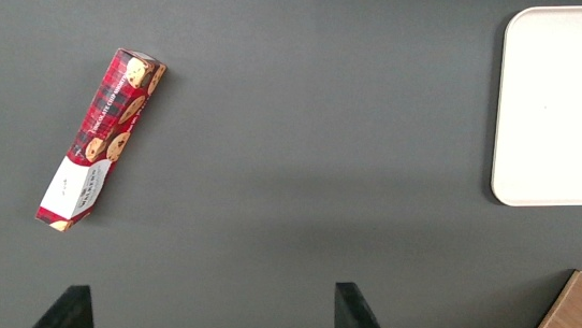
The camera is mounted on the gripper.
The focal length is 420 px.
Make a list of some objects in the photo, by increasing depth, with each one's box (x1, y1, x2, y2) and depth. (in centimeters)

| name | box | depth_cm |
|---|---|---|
| red cookie box | [37, 48, 166, 231] | 45.7 |
| white tray | [492, 6, 582, 205] | 56.4 |

